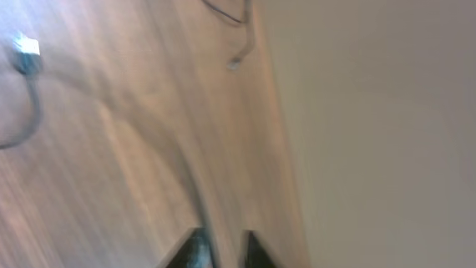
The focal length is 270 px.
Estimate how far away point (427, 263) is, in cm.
50.9
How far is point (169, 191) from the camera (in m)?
0.470
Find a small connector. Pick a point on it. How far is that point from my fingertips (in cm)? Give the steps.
Where the fingertips would meet: at (224, 243), depth: about 9.5 cm
Small connector: at (27, 52), depth: about 33.0 cm
Ahead = object depth - fingertip depth = 33.0 - 9.5 = 23.5 cm
Right of the fingertips: about -24.5 cm
Down from the fingertips: about -15.2 cm
Distance = sqrt(ahead^2 + right^2 + down^2) = sqrt(23.5^2 + (-24.5)^2 + (-15.2)^2) = 37.2 cm
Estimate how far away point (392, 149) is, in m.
0.477
